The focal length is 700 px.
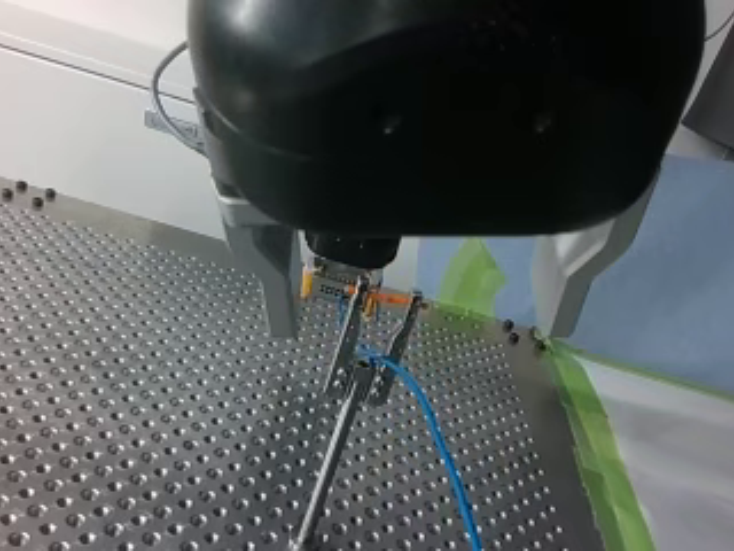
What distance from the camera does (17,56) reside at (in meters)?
1.089

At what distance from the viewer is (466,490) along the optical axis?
478 millimetres

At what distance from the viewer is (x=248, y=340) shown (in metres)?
0.570

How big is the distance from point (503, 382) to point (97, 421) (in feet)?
1.175

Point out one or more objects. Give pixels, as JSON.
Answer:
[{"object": "blue cable", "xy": [443, 451]}]

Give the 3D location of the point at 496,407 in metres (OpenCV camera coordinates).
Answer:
(0.111, 0.113, 0.595)

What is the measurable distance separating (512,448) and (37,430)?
0.338 meters

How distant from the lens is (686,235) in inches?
40.85

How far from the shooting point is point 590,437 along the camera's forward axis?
0.595 metres

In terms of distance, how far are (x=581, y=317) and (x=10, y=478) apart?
2.353 ft

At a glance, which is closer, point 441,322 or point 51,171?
point 441,322

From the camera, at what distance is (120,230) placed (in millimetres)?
683

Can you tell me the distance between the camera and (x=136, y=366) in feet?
1.619

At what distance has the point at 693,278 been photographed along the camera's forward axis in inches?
38.51

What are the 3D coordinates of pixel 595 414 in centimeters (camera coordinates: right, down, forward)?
(20.9, 12.7, 63.5)

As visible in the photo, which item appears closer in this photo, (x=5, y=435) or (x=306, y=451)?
(x=5, y=435)

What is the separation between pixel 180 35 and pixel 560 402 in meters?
0.991

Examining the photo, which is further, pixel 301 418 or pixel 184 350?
pixel 184 350
